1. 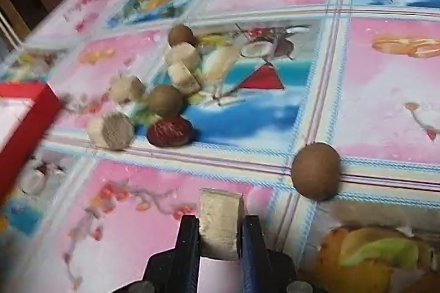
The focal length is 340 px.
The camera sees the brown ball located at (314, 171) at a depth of 13.8 cm.
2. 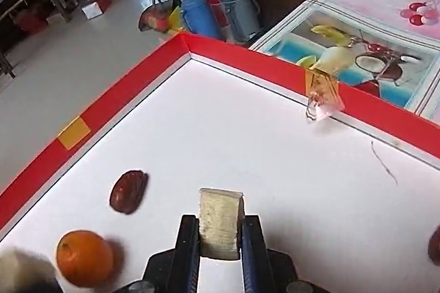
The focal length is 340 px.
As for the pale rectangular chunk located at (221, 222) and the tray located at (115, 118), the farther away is the tray.
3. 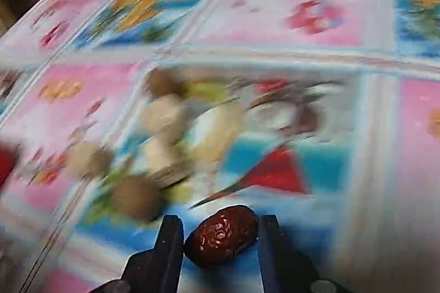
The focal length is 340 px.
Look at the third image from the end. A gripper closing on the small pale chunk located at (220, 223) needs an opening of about 1.4 cm.
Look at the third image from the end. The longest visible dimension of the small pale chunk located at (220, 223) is 2.5 cm.
